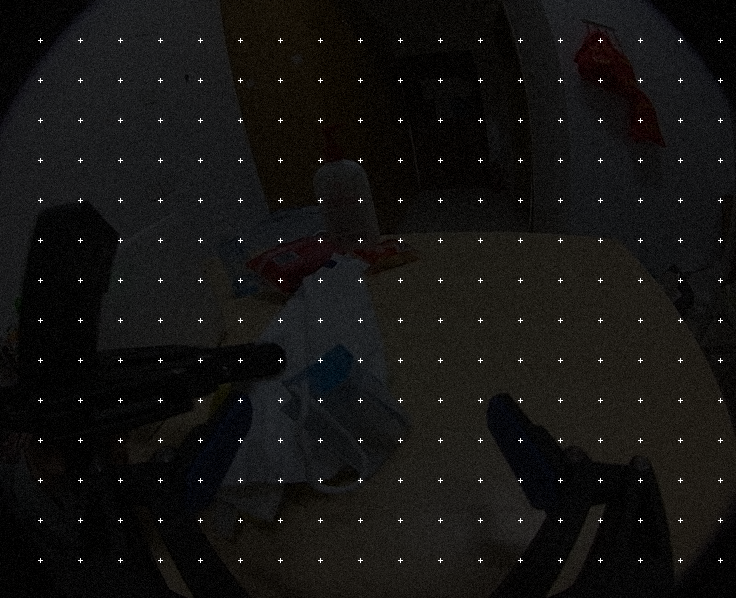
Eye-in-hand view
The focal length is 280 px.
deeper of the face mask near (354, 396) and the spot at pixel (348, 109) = the spot at pixel (348, 109)
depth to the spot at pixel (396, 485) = 0.148m
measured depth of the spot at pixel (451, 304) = 0.283m
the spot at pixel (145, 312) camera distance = 0.204m
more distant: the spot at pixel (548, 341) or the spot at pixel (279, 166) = the spot at pixel (279, 166)
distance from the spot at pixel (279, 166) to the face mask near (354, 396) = 1.831m
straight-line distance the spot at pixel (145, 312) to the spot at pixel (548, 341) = 0.369m
